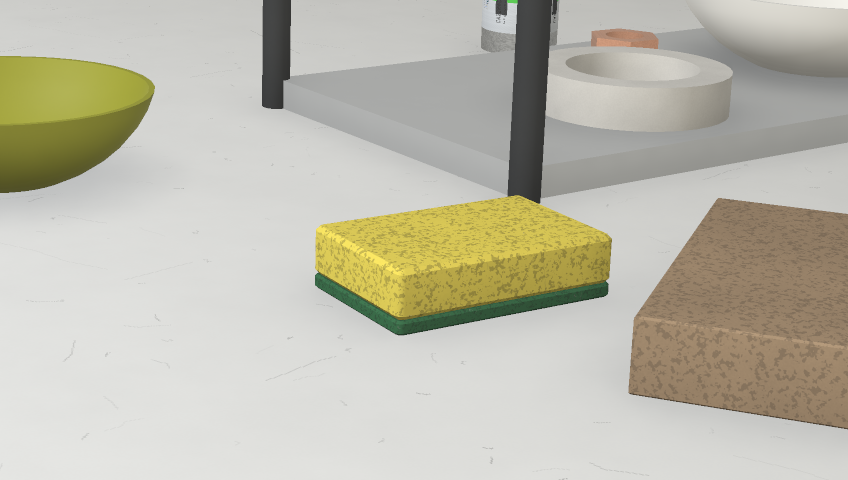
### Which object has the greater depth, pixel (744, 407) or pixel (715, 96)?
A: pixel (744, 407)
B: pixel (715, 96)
B: pixel (715, 96)

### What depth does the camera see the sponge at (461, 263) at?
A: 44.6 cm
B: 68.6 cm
B: 68.6 cm

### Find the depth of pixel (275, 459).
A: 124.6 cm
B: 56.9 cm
B: 56.9 cm

